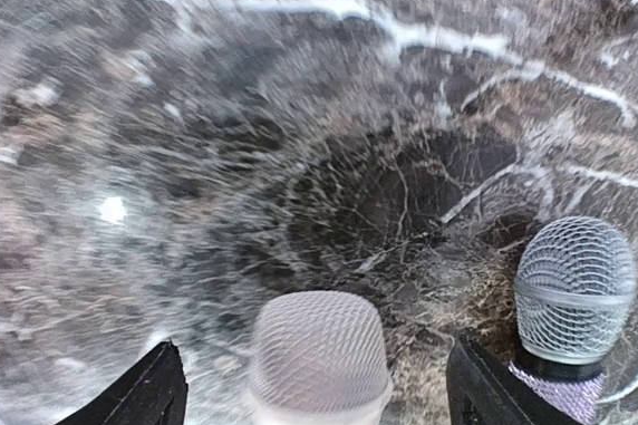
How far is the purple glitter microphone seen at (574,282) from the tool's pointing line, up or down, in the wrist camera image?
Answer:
A correction of 1.0 cm up.
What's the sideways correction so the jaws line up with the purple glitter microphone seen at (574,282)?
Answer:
Looks like 8.5 cm right.
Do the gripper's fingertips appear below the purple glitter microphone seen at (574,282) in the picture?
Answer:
Yes.
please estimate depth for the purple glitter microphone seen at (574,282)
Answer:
Approximately 10.3 cm.
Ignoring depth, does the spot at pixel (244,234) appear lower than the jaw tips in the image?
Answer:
No.
